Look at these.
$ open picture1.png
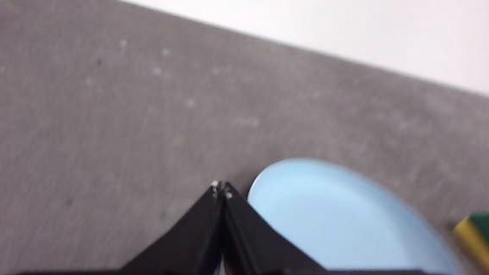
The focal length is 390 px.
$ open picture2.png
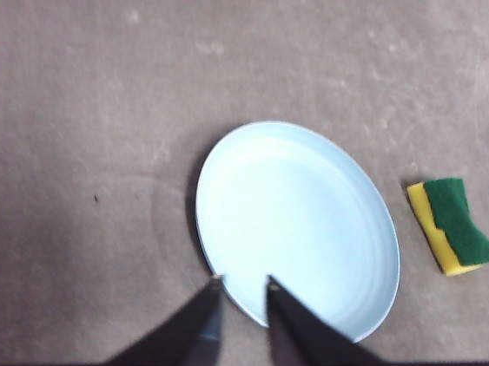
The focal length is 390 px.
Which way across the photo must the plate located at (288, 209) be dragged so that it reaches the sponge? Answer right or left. right
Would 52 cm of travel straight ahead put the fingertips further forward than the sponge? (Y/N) Y
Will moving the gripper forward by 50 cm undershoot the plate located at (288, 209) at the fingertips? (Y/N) N
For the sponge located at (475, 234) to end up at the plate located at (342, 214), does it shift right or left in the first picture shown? left
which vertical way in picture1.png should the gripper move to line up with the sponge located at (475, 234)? down
